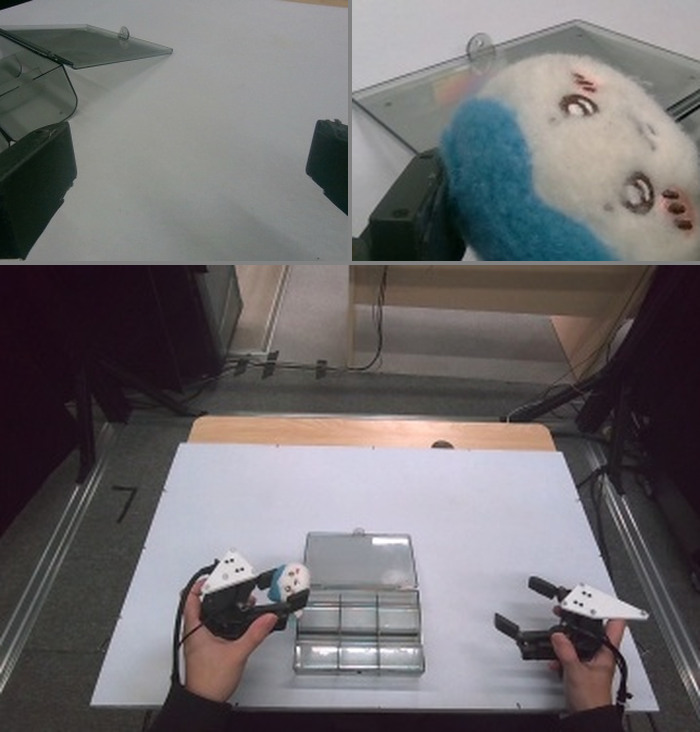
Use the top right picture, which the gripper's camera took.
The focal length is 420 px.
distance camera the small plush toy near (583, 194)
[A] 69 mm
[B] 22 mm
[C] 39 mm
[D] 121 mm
[A]
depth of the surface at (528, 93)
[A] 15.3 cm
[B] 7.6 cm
[B]
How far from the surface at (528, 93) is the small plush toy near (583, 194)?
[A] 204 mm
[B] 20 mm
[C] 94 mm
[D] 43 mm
[B]
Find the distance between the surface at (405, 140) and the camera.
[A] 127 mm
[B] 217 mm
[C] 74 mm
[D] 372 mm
[B]
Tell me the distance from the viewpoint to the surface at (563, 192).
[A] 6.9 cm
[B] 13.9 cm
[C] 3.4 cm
[A]
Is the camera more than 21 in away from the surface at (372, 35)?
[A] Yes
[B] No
[B]
